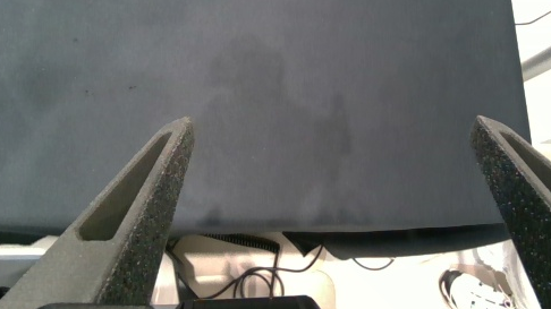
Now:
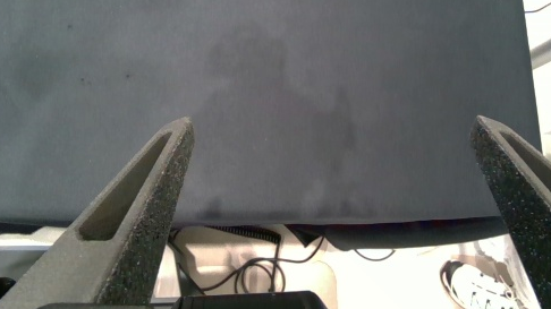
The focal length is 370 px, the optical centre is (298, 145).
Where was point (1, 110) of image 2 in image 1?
[8, 121]
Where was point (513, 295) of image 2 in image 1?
[511, 305]
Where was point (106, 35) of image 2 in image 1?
[110, 48]
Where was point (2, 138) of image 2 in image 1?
[9, 148]
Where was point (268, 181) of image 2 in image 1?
[266, 190]
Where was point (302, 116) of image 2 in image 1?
[299, 126]
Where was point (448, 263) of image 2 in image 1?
[447, 272]
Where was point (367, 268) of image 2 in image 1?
[366, 277]
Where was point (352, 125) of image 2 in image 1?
[348, 134]
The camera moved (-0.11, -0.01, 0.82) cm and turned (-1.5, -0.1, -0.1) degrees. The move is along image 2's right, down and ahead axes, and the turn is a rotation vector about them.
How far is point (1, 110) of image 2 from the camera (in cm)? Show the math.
Match in image 1: (8, 121)
Lens distortion: small
With the camera's turn undone = (8, 121) rotated by (1.5, 0.1, 0.1) degrees = (8, 111)
Parallax in x = 8 - 1 = 7 px, too small to triangulate
Depth by eye ≈ 26.2 cm
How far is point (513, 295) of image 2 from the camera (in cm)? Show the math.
Match in image 1: (511, 305)
Lens distortion: small
With the camera's turn undone = (511, 305) rotated by (1.5, 0.1, 0.1) degrees = (509, 294)
Parallax in x = 509 - 513 = -4 px, too small to triangulate
Depth by eye ≈ 104.6 cm
